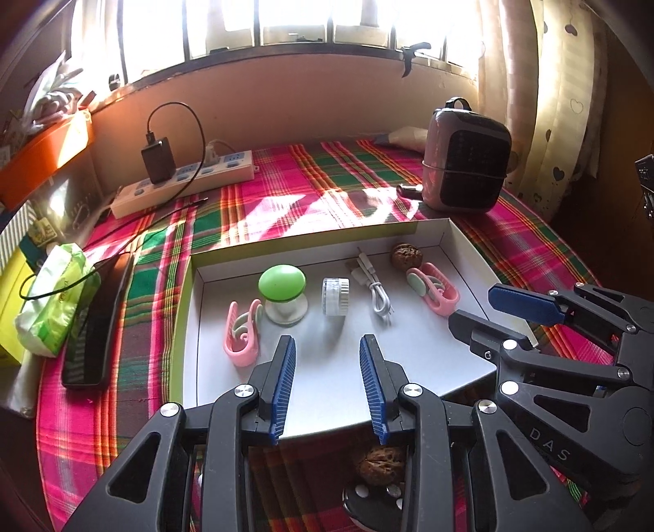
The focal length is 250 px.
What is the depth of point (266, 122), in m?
0.419
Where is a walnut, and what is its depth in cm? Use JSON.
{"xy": [405, 255], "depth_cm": 20.3}
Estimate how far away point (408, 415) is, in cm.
7.0
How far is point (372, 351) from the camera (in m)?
0.102
